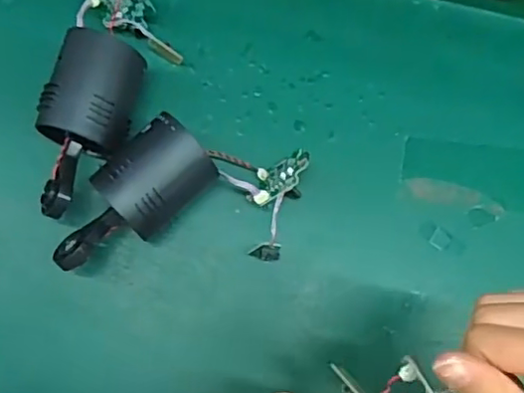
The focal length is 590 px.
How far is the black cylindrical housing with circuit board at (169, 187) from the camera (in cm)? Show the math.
Endpoints: (54, 261), (308, 152)
Physical span ≈ 18.0 cm
Span in pixels = √((308 - 54)² + (261 - 152)²) = 276 px
Distance = focal length × physical span / span in pixels = 590 × 18.0 / 276 = 38.5 cm
